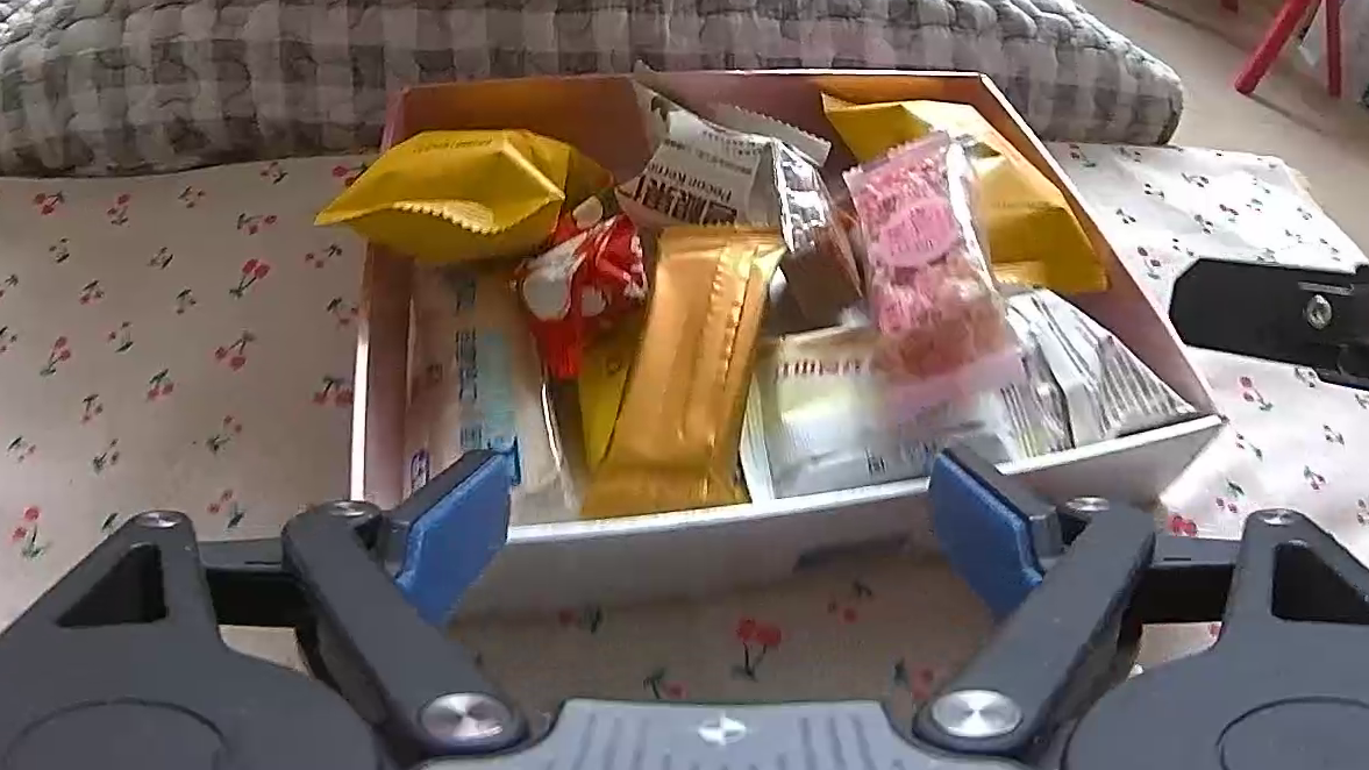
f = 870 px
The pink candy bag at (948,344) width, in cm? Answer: approx. 3.5 centimeters
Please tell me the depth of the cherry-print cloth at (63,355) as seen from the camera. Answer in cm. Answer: approx. 25.7 centimeters
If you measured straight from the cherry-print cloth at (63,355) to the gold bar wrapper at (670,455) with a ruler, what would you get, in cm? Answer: approx. 23.7 centimeters
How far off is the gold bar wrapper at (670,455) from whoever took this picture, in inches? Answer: approx. 8.8 inches
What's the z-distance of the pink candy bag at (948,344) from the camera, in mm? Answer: approx. 222 millimeters
